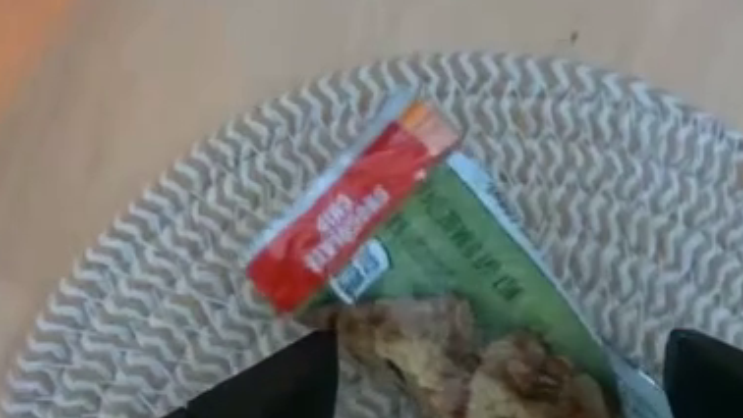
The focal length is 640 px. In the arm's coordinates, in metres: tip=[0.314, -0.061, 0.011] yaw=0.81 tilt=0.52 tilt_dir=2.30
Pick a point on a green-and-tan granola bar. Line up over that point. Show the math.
Green-and-tan granola bar: at (527, 403)
Going straight down, the gripper lands at: (481, 359)
Offset right in the image ≈ 0.008 m
Offset up in the image ≈ -0.008 m
Image right, in the arm's axes = (cos(yaw), sin(yaw)) = (cos(0.81), sin(0.81)) = (0.689, 0.724)
Image up, in the arm's axes = (-sin(yaw), cos(yaw)) = (-0.724, 0.689)
Move = offset right × image right + offset up × image up = 0.008 × (0.689, 0.724) + (-0.008) × (-0.724, 0.689) = (0.011, 0.000) m
Target = tip + move = (0.314, -0.061) + (0.011, 0.000) = (0.325, -0.061) m
Distance to move = √(0.011² + 0.000²) = 0.011 m
Lined up before moving (within 0.02 m)? 0.011 < 0.02, so yes
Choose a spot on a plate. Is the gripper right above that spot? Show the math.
Plate: at (714, 224)
Going straight down, the gripper lands at: (481, 359)
Offset right in the image ≈ 0.051 m
Offset up in the image ≈ 0.028 m
Image right, in the arm's axes = (cos(yaw), sin(yaw)) = (cos(0.81), sin(0.81)) = (0.689, 0.724)
Image up, in the arm's axes = (-sin(yaw), cos(yaw)) = (-0.724, 0.689)
Move = offset right × image right + offset up × image up = 0.051 × (0.689, 0.724) + 0.028 × (-0.724, 0.689) = (0.015, 0.056) m
Target = tip + move = (0.314, -0.061) + (0.015, 0.056) = (0.329, -0.005) m
Distance to move = √(0.015² + 0.056²) = 0.058 m
Lined up (within 0.02 m)? 0.058 ≥ 0.02, so no
